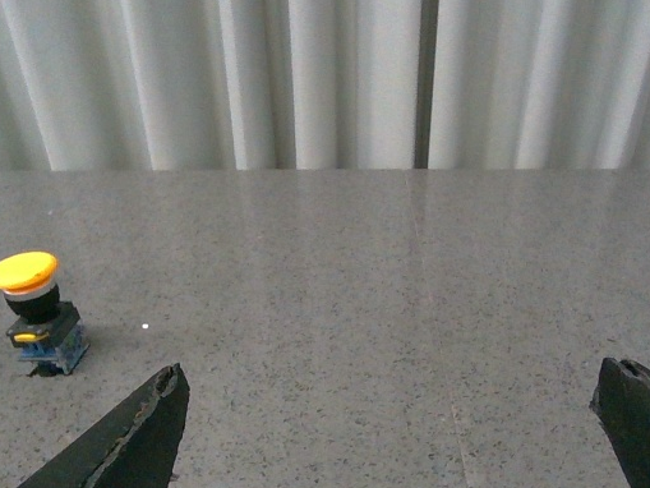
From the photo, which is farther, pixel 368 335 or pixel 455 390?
pixel 368 335

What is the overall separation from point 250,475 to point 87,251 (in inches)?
12.59

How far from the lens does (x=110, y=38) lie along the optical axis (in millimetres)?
677

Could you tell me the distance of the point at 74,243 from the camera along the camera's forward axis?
0.51 m

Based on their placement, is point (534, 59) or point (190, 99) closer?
point (534, 59)

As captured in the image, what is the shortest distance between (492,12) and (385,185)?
24.5 cm

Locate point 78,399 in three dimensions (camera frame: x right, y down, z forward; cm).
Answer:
(-15.7, 9.9, 32.1)

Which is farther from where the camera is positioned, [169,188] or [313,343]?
[169,188]

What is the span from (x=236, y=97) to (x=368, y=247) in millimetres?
299

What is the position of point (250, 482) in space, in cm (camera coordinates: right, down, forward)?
(-3.9, 12.7, 26.5)

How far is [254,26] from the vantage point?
0.63 meters

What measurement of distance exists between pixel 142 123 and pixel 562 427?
2.082 ft

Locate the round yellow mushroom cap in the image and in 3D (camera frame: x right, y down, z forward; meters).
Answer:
[36, 316], at (-0.184, 0.046, 0.325)

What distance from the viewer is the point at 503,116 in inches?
26.60

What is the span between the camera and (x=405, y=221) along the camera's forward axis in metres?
0.54

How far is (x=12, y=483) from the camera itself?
0.27 metres

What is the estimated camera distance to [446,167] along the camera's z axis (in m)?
0.69

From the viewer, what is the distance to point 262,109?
0.68 m
